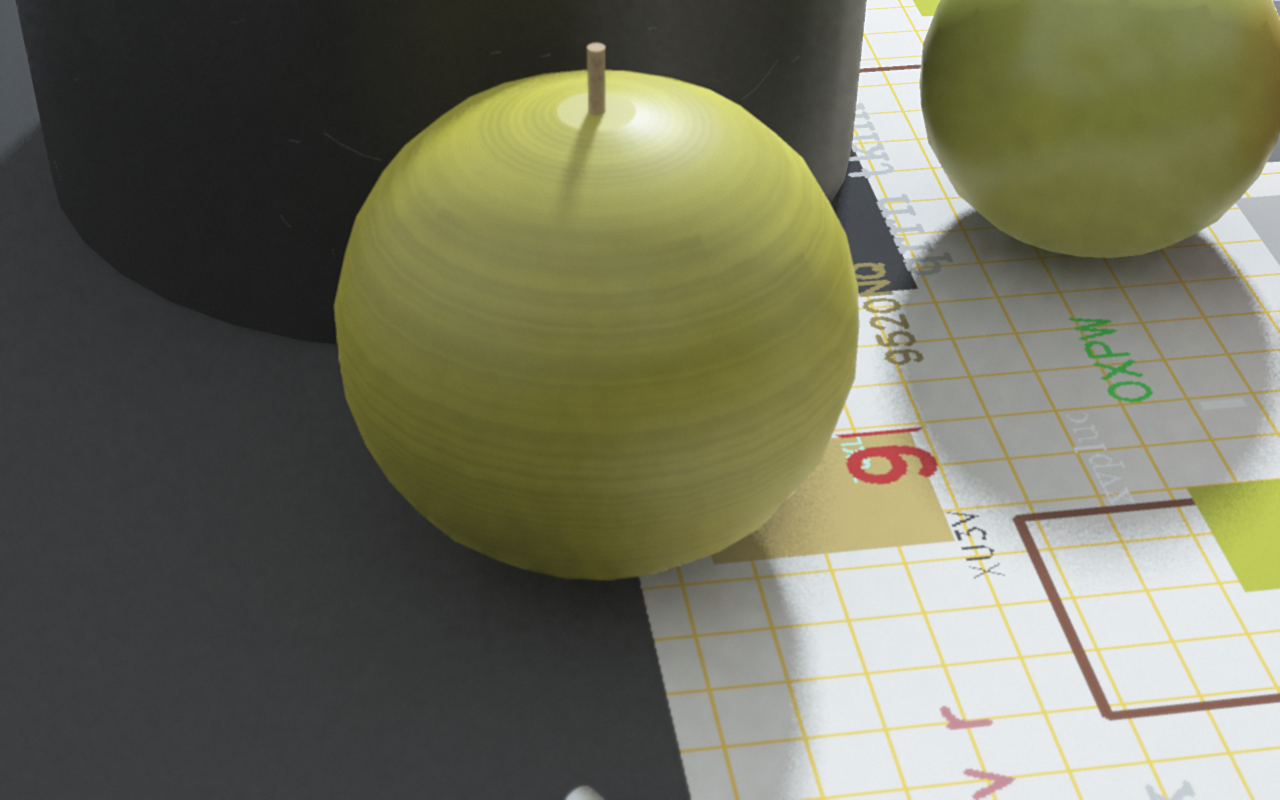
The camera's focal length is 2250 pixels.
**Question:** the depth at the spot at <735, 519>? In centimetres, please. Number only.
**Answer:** 32.6

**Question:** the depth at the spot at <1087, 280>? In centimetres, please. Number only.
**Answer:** 42.1

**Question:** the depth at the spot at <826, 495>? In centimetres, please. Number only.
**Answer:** 36.9

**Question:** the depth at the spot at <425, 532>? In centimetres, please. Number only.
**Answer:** 36.1

